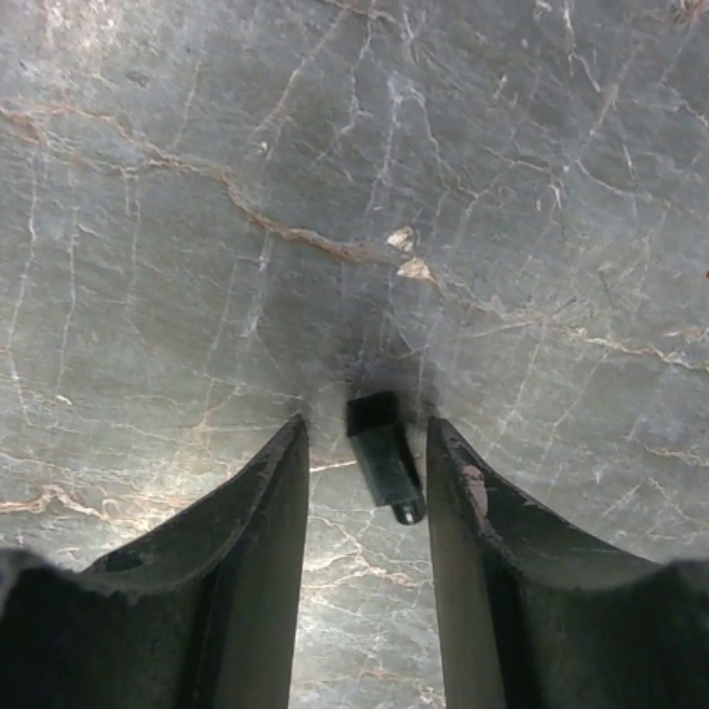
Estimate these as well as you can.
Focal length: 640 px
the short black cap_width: 0.012 m
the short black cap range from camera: 0.145 m
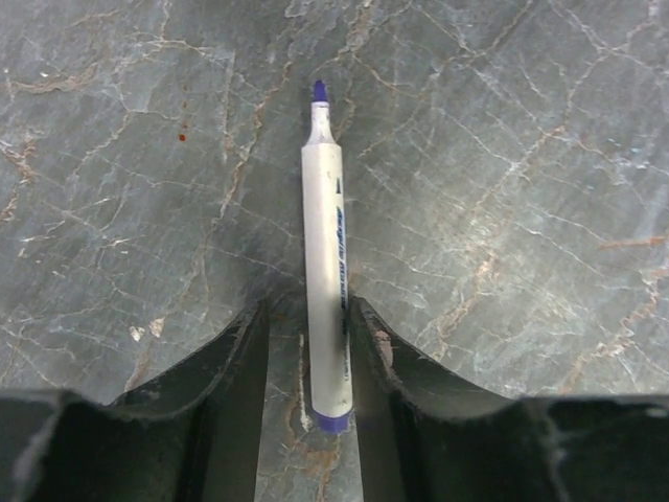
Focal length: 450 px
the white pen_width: 0.013 m
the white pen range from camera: 0.145 m
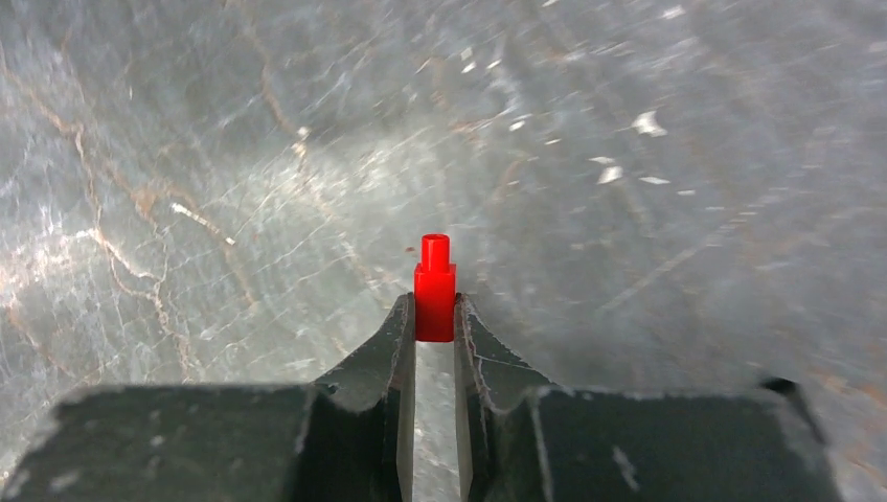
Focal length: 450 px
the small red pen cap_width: 0.013 m
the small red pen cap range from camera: 0.142 m
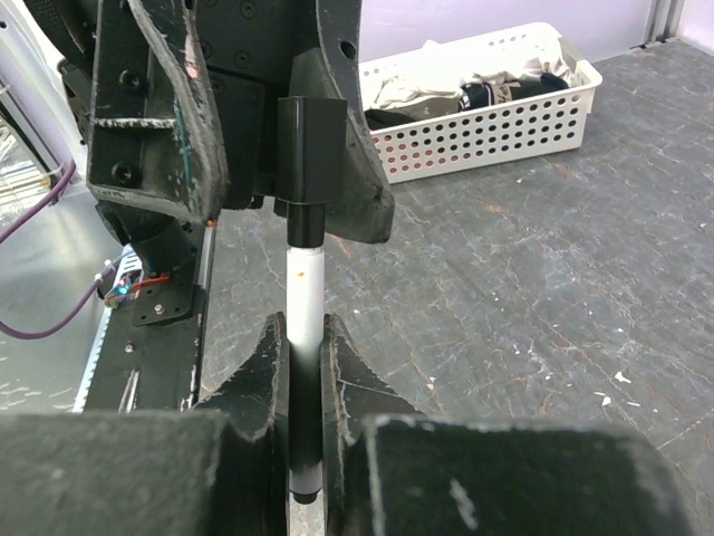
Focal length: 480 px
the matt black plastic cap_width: 0.015 m
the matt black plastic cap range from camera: 0.105 m
